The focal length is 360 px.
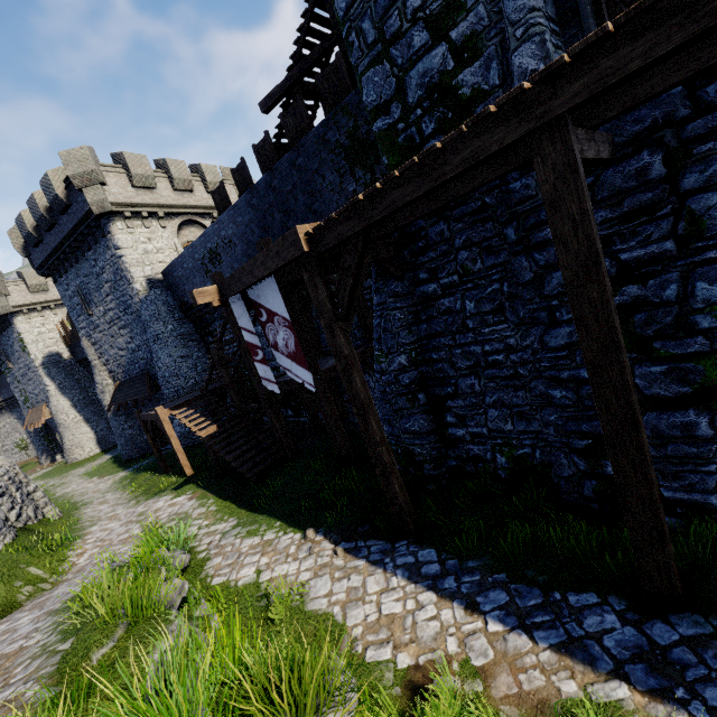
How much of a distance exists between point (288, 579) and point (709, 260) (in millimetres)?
8173

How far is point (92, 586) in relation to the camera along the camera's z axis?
6566 millimetres

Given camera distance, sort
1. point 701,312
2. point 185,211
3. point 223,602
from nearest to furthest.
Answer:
point 701,312 < point 223,602 < point 185,211

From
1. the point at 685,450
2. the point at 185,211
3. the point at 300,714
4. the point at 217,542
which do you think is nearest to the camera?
the point at 300,714

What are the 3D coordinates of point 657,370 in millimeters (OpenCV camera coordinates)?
(4106, 162, 4930)

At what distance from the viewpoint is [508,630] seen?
455 cm

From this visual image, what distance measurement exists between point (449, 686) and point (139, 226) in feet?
79.9

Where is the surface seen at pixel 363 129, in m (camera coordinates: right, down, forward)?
(0.14, -6.46, 10.10)

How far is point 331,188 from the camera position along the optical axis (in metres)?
11.5

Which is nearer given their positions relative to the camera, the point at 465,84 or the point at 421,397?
the point at 465,84

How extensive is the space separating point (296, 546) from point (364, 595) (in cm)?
229

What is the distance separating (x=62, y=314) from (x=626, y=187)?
4241cm

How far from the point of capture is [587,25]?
17.6ft

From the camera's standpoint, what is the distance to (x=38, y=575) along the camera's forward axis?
10328 mm

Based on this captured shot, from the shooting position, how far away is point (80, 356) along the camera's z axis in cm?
3291

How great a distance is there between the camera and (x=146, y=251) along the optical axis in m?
20.8

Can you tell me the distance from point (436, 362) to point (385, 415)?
1.88 metres

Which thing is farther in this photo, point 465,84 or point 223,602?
point 223,602

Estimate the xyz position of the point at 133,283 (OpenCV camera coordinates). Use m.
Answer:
(-12.66, -4.20, 20.20)

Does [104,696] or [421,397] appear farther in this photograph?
[421,397]

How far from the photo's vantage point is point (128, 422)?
25.4m

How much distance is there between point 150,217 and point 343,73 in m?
15.9

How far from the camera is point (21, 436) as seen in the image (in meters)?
42.1
